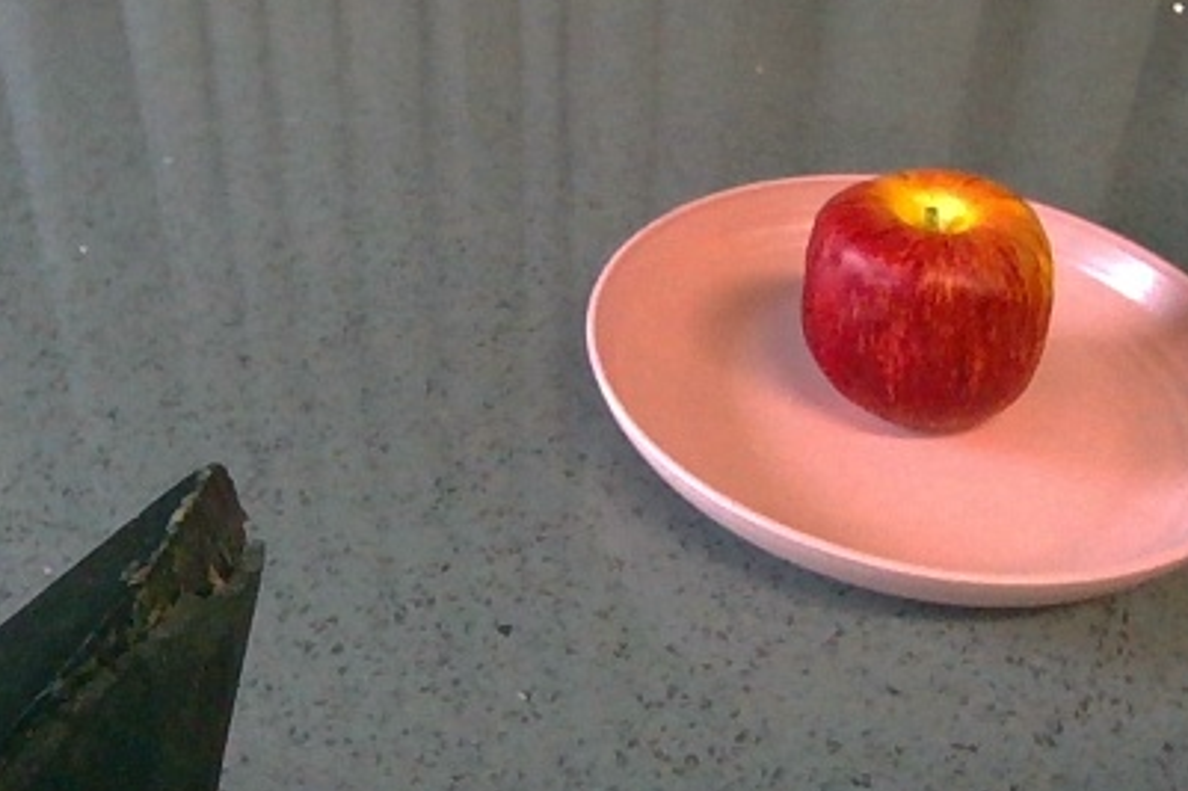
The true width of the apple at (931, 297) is 6.5 centimetres.
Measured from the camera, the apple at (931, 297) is 30.1 centimetres away.
